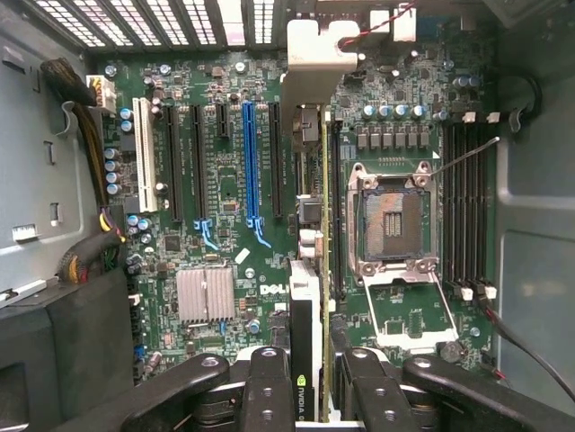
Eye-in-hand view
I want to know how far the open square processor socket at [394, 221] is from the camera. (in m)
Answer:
0.297
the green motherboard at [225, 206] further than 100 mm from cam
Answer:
Yes.
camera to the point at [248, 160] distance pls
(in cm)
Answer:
27.7
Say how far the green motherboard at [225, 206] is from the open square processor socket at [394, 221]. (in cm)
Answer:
14.2
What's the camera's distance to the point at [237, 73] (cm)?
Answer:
28.1
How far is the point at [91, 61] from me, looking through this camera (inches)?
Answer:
10.7
